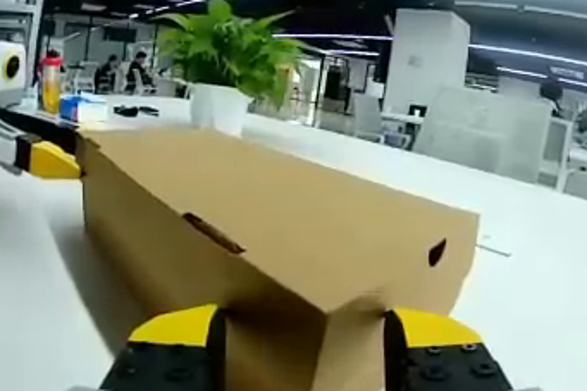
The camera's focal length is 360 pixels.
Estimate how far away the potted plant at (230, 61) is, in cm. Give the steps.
Physical size ≈ 25.5 cm
Edges: (187, 80), (285, 38)
Size in pixels = √((285 - 187)² + (80 - 38)²) = 107 px
Distance = focal length × physical size / size in pixels = 360 × 25.5 / 107 = 85.8 cm
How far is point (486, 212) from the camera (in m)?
0.537
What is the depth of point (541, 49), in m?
4.500
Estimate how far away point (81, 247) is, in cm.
26.9
